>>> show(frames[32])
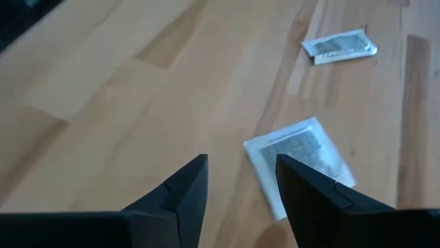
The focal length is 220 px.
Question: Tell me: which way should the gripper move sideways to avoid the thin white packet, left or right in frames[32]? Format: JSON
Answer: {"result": "left"}

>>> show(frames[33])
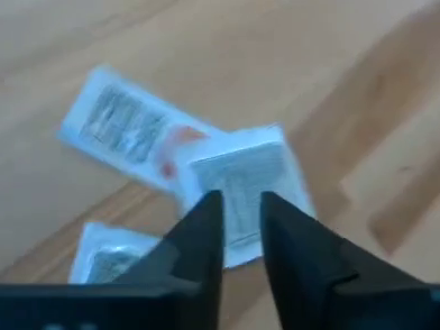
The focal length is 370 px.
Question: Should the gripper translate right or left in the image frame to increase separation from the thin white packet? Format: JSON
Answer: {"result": "right"}

